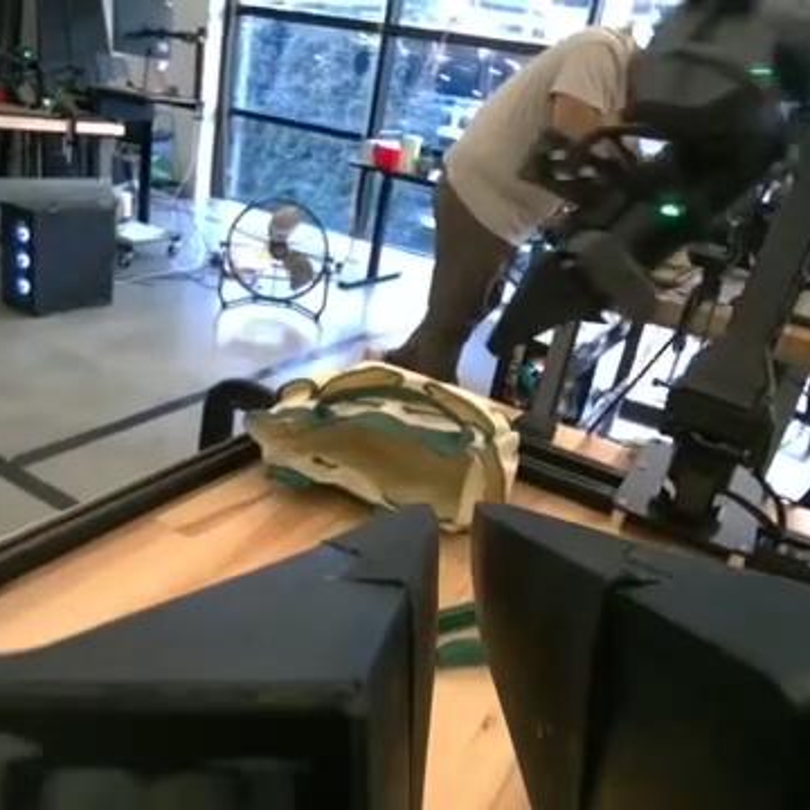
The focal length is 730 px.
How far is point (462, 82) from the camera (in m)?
4.585
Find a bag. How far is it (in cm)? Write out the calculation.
Position in the image: (376, 430)
Endpoints: (275, 405), (513, 475)
Size in pixels = sqrt((513 - 275)^2 + (475 - 405)^2) = 248 px
Physical size ≈ 21.1 cm
Depth = focal length * physical size / size in pixels = 730 * 21.1 / 248 = 62.1 cm
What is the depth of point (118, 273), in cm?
405.4
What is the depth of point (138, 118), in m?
3.778
